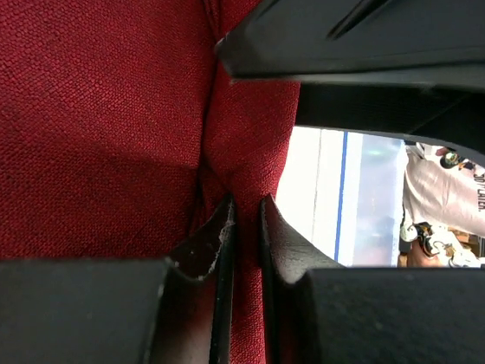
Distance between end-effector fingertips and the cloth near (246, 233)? Looks like 2.0 cm.
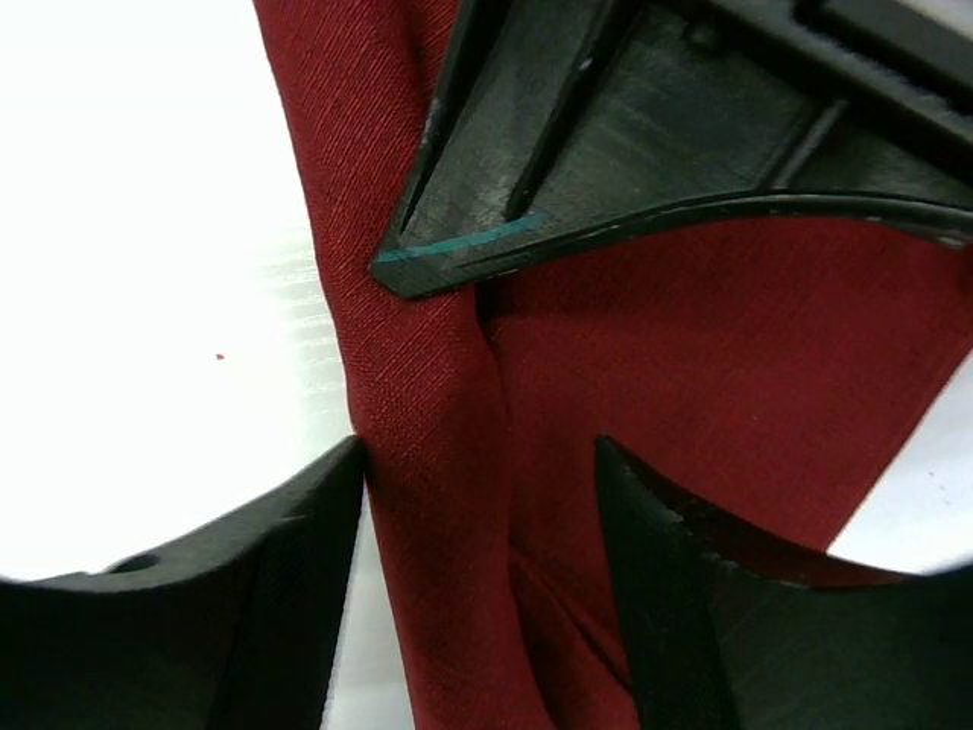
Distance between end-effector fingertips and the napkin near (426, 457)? Looks like 1.4 cm.
